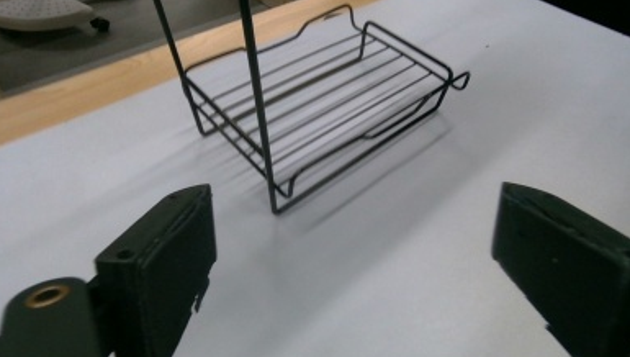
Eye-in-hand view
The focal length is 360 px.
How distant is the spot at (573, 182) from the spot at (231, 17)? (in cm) ~163.4 cm
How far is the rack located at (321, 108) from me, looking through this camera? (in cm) ~33.8 cm
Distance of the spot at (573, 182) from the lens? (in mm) ~293 mm
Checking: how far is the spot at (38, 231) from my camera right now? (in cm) ~24.4 cm
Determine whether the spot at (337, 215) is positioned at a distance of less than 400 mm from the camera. yes
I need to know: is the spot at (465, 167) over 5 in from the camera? yes
